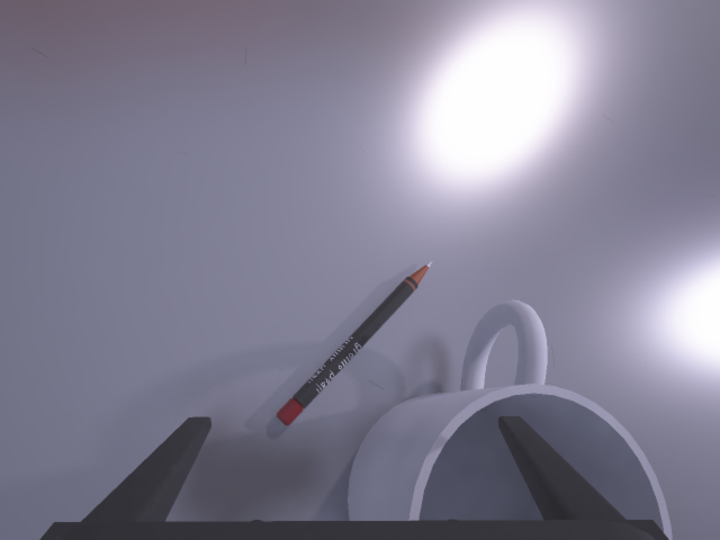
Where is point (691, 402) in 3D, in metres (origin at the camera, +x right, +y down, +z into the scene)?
(0.179, 0.071, 0.268)

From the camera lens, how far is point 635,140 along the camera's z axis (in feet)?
1.021

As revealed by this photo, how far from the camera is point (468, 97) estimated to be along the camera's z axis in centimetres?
28.9

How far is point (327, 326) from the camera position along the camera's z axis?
9.16 inches

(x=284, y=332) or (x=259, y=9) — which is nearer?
(x=284, y=332)

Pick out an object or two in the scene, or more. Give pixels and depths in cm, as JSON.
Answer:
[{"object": "mug", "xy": [480, 450], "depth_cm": 23.0}, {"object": "pen", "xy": [350, 348], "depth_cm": 22.5}]

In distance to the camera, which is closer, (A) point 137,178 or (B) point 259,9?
(A) point 137,178

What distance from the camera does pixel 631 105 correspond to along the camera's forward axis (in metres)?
0.319

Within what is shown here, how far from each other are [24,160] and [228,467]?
162 mm

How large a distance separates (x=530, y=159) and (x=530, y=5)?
0.113m

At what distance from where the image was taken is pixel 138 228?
22.4 centimetres

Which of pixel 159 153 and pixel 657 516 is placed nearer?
pixel 657 516

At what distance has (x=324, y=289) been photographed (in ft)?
0.778

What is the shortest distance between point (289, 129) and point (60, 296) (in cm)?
13.1

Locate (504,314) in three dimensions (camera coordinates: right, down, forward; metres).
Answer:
(0.057, 0.018, 0.198)

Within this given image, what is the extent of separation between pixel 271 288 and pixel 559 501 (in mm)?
156

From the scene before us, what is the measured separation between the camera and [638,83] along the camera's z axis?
0.326 meters

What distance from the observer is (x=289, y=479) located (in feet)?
0.692
